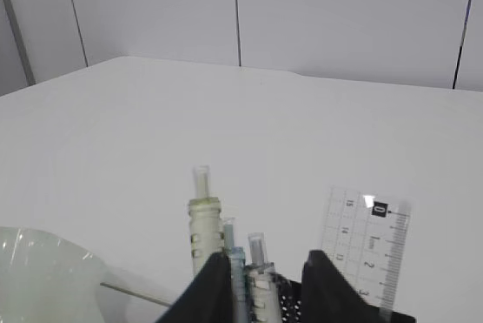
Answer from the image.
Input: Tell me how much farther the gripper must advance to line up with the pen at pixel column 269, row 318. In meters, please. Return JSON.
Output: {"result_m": 0.018}
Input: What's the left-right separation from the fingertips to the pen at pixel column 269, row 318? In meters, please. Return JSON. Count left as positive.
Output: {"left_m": -0.002}
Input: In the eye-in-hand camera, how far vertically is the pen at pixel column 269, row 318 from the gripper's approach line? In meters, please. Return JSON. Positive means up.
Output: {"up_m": -0.037}
